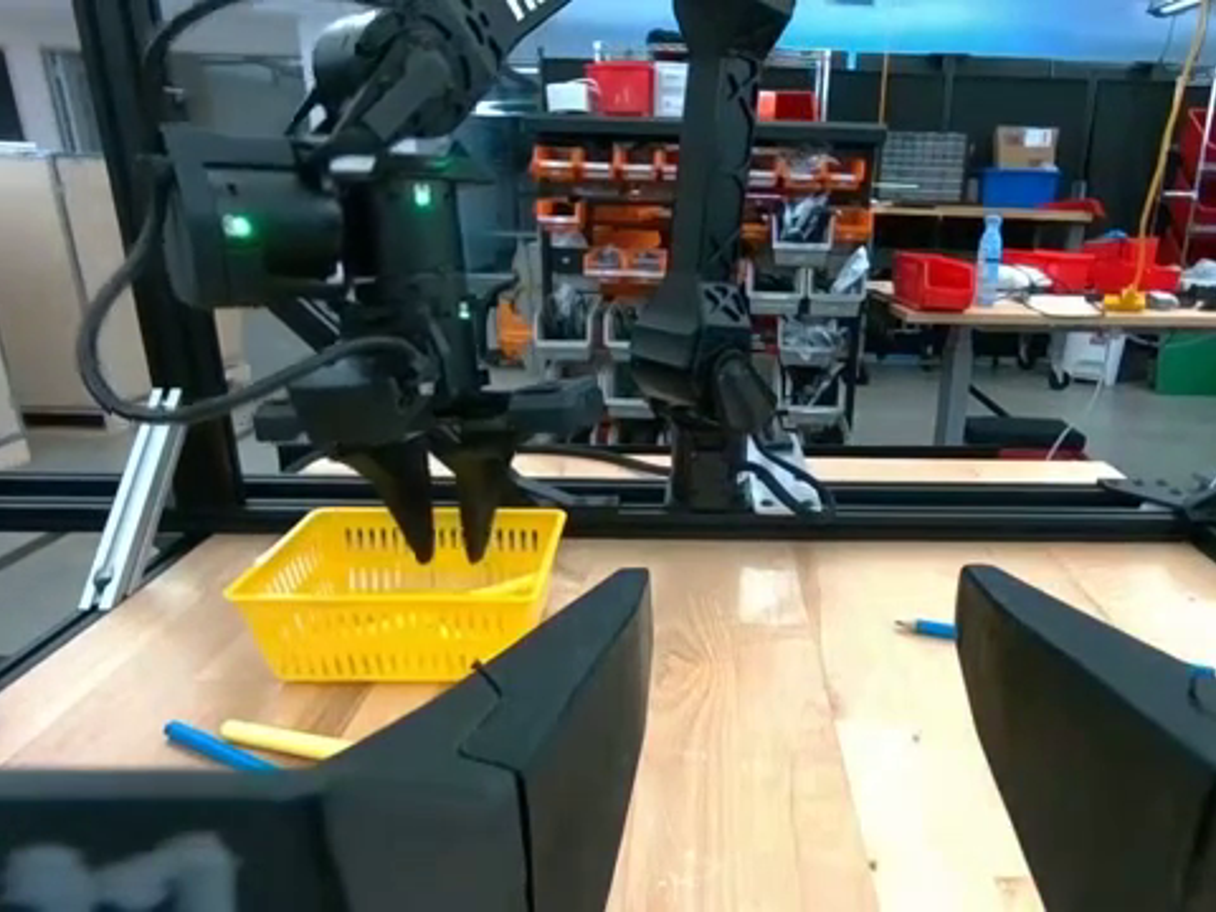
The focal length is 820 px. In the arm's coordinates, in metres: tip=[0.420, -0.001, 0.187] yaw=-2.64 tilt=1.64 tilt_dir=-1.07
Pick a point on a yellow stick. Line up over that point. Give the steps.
Yellow stick: at (272, 738)
Where the gripper would land: below the picture
Gap right in the picture ≈ -0.214 m
Gap up in the picture ≈ 0.217 m
Picture right, in the arm's axes = (cos(yaw), sin(yaw)) = (cos(-2.64), sin(-2.64)) = (-0.877, -0.481)
Picture up, in the arm's axes = (-sin(yaw), cos(yaw)) = (0.481, -0.877)
Move = gap right × picture right + gap up × picture up = -0.214 × (-0.877, -0.481) + 0.217 × (0.481, -0.877) = (0.292, -0.087) m
Goal = tip + move = (0.420, -0.001) + (0.292, -0.087) = (0.712, -0.088) m
Length of the move = √(0.292² + (-0.087)²) = 0.305 m
Lined up already (within 0.02 m)? 0.305 ≥ 0.02, so no
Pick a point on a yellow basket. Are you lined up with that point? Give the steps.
Yellow basket: at (361, 616)
Where the gripper would land: below the picture
Gap right in the picture ≈ -0.185 m
Gap up in the picture ≈ 0.257 m
Picture right, in the arm's axes = (cos(yaw), sin(yaw)) = (cos(-2.64), sin(-2.64)) = (-0.877, -0.481)
Picture up, in the arm's axes = (-sin(yaw), cos(yaw)) = (0.481, -0.877)
Move = gap right × picture right + gap up × picture up = -0.185 × (-0.877, -0.481) + 0.257 × (0.481, -0.877) = (0.286, -0.136) m
Goal = tip + move = (0.420, -0.001) + (0.286, -0.136) = (0.706, -0.137) m
Length of the move = √(0.286² + (-0.136)²) = 0.317 m
Lined up (within 0.02 m)? 0.317 ≥ 0.02, so no
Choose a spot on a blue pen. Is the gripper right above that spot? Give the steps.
Blue pen: at (193, 738)
Where the gripper would land: below the picture
Gap right in the picture ≈ -0.249 m
Gap up in the picture ≈ 0.215 m
Picture right, in the arm's axes = (cos(yaw), sin(yaw)) = (cos(-2.64), sin(-2.64)) = (-0.877, -0.481)
Picture up, in the arm's axes = (-sin(yaw), cos(yaw)) = (0.481, -0.877)
Move = gap right × picture right + gap up × picture up = -0.249 × (-0.877, -0.481) + 0.215 × (0.481, -0.877) = (0.322, -0.069) m
Goal = tip + move = (0.420, -0.001) + (0.322, -0.069) = (0.742, -0.070) m
Length of the move = √(0.322² + (-0.069)²) = 0.329 m
Lined up (within 0.02 m)? 0.329 ≥ 0.02, so no
